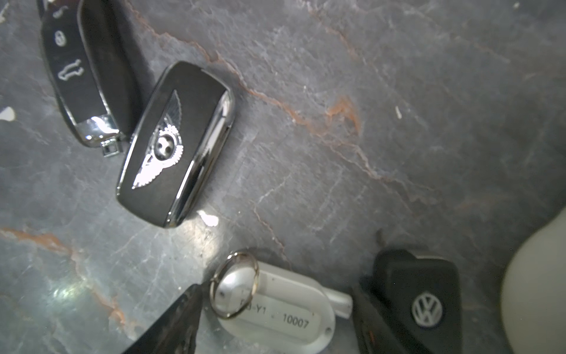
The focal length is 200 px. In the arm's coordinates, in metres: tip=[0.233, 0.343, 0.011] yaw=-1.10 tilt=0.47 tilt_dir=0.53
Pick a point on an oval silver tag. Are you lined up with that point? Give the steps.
Oval silver tag: at (284, 319)
Where the gripper would land: (278, 289)
Error right in the image ≈ 0.004 m
Error up in the image ≈ -0.005 m
Image right, in the arm's axes = (cos(yaw), sin(yaw)) = (cos(-1.10), sin(-1.10)) = (0.454, -0.891)
Image up, in the arm's axes = (-sin(yaw), cos(yaw)) = (0.891, 0.454)
Move = error right * image right + error up * image up = 0.004 * (0.454, -0.891) + (-0.005) * (0.891, 0.454) = (-0.003, -0.006) m
Target = tip + move = (0.233, 0.343) + (-0.003, -0.006) = (0.230, 0.337) m
Distance to move = sqrt((-0.003)^2 + (-0.006)^2) = 0.007 m
Lined up (within 0.02 m)? 0.007 < 0.02, so yes
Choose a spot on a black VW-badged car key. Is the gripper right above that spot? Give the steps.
Black VW-badged car key: at (422, 300)
Where the gripper would land: (278, 289)
Error right in the image ≈ 0.059 m
Error up in the image ≈ 0.005 m (measured parallel to the ground, though from here the point appears below the landing spot)
Image right, in the arm's axes = (cos(yaw), sin(yaw)) = (cos(-1.10), sin(-1.10)) = (0.454, -0.891)
Image up, in the arm's axes = (-sin(yaw), cos(yaw)) = (0.891, 0.454)
Move = error right * image right + error up * image up = 0.059 * (0.454, -0.891) + 0.005 * (0.891, 0.454) = (0.031, -0.050) m
Target = tip + move = (0.233, 0.343) + (0.031, -0.050) = (0.264, 0.293) m
Distance to move = sqrt(0.031^2 + (-0.050)^2) = 0.059 m
Lined up (within 0.02 m)? 0.059 >= 0.02, so no
